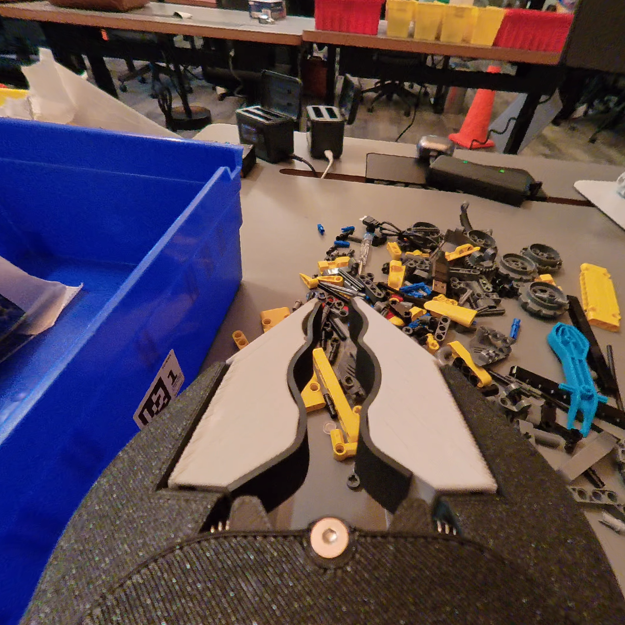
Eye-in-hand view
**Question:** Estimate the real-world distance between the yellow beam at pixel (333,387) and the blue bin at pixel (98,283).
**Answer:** 21.2 cm

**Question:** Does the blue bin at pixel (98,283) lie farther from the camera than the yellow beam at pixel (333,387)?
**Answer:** yep

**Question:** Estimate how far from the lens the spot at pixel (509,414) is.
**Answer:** 19.1 cm

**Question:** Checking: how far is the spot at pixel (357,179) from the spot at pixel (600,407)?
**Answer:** 38.4 cm

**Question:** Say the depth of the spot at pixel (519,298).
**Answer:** 26.8 cm

